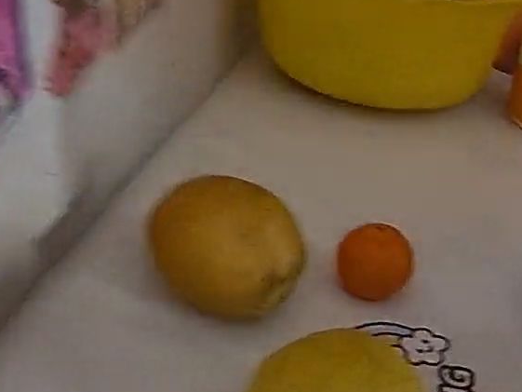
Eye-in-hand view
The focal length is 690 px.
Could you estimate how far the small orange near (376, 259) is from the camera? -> Estimated at 27.9 cm.
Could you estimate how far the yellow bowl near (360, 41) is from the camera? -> Estimated at 40.3 cm.
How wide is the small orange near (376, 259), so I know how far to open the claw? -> I'd say 3.2 cm.
